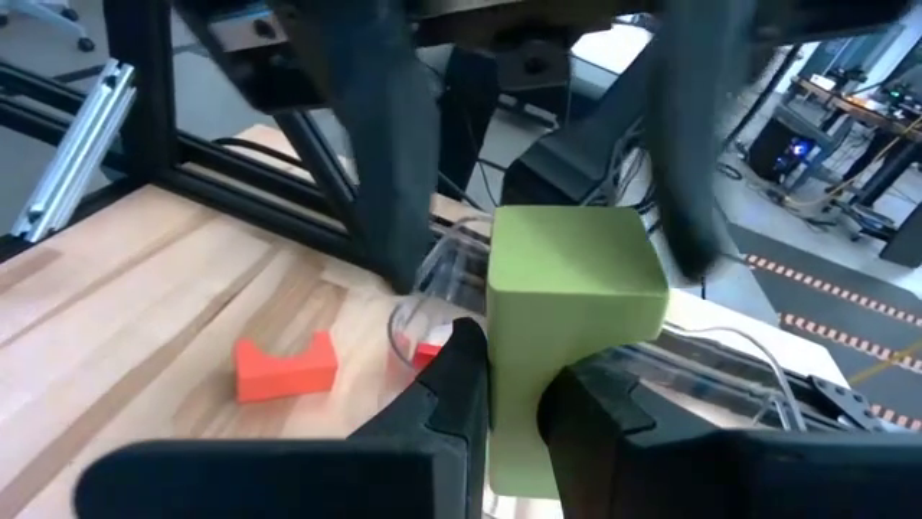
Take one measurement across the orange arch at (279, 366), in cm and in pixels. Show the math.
Actual span ≈ 6.1 cm
Edges: (235, 371), (337, 361)
Apparent span = sqrt((337 - 235)^2 + (371 - 361)^2) = 102 px
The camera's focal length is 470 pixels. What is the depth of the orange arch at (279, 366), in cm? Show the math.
Distance = focal length * actual span / apparent span = 470 * 6.1 / 102 = 28.1 cm
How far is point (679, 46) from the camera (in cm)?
7.4
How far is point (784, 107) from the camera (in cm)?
381.9
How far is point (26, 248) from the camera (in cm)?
33.0
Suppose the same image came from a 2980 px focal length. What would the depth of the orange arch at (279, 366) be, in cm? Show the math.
Distance = focal length * actual span / apparent span = 2980 * 6.1 / 102 = 178.2 cm
